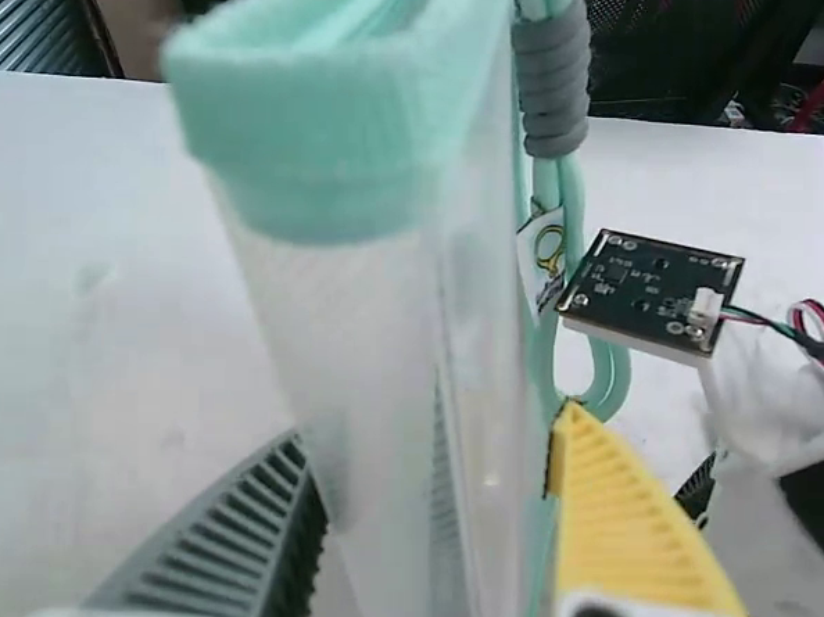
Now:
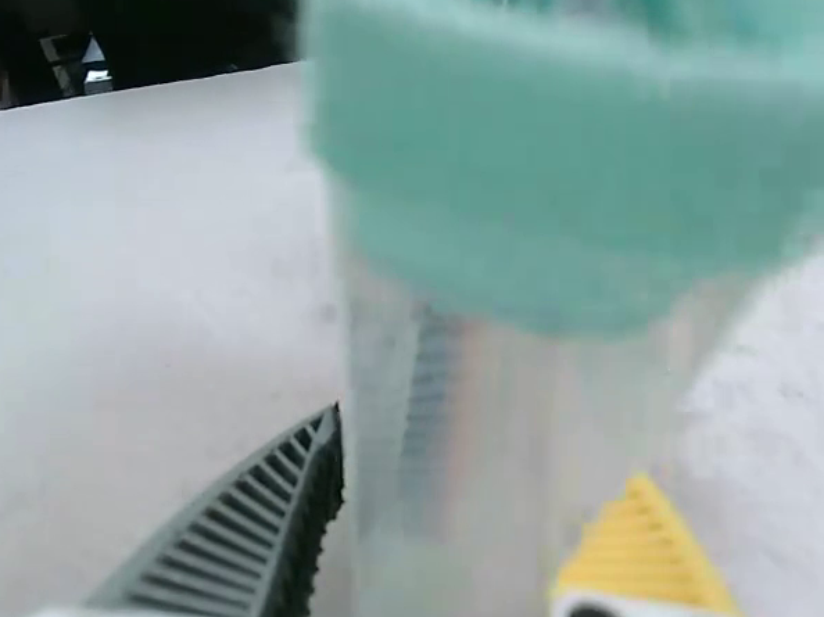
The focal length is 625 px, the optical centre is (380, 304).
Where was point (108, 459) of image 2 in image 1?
[254, 425]
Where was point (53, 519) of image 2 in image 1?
[197, 464]
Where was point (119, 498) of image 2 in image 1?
hidden
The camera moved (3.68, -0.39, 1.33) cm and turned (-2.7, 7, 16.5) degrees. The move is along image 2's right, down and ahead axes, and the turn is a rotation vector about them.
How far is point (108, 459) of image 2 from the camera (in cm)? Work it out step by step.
Same point in image 1: (254, 425)
Lens distortion: small
Corrected for the turn = (254, 425) rotated by (2.7, -7, -16.5) degrees = (212, 440)
Shift in x = 212 − 108 = 104 px
Pixels from centre = 212 − 380 = -168 px
Depth = (focal length × move right − pixels from centre × move ahead) / shift = (625 × 3.68 − (-168) × 1.33) / 104 = (2300 − (-223.44)) / 104 = 2523.44 / 104 = 24.3 cm
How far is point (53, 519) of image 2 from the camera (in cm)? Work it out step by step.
Same point in image 1: (197, 464)
Lens distortion: small
Corrected for the turn = (197, 464) rotated by (2.7, -7, -16.5) degrees = (166, 496)
Shift in x = 166 − 53 = 113 px
Pixels from centre = 166 − 380 = -214 px
Depth = (focal length × move right − pixels from centre × move ahead) / shift = (625 × 3.68 − (-214) × 1.33) / 113 = (2300 − (-284.62)) / 113 = 2584.62 / 113 = 22.9 cm
